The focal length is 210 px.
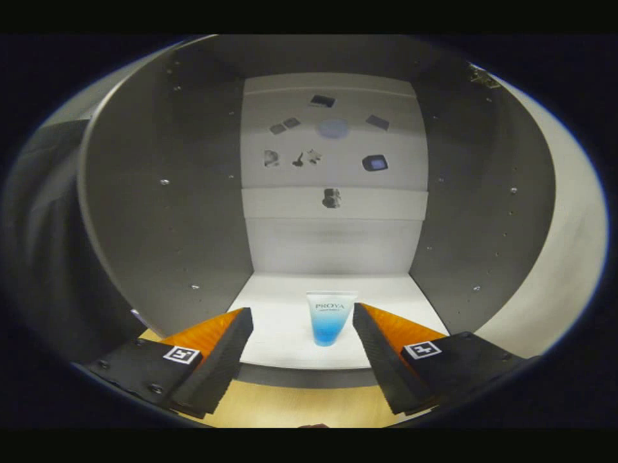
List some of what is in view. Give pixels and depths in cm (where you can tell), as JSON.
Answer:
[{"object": "door", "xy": [489, 206]}, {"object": "pale back wall", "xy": [335, 244], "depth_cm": 46.9}, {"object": "grey open-fronted cabinet", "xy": [154, 212]}]

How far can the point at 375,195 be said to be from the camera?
419mm

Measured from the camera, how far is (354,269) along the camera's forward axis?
486 millimetres

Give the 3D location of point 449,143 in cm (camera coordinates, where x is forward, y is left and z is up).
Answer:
(26.1, -23.3, 17.0)

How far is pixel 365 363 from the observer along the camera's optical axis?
23.7cm

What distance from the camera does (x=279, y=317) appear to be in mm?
343

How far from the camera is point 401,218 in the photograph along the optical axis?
16.85 inches

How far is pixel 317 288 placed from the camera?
43.4cm

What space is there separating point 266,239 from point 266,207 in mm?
86

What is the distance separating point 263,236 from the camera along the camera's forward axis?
1.557ft

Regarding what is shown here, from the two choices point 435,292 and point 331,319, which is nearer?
point 331,319

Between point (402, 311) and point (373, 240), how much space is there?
0.19 meters

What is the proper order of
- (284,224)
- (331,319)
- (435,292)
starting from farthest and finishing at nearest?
(284,224), (435,292), (331,319)

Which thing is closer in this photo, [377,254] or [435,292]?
[435,292]

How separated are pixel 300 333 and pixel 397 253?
299mm

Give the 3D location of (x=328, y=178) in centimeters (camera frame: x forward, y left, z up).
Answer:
(41.8, -4.1, 12.5)

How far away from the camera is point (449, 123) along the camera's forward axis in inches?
9.65

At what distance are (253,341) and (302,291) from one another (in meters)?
0.17
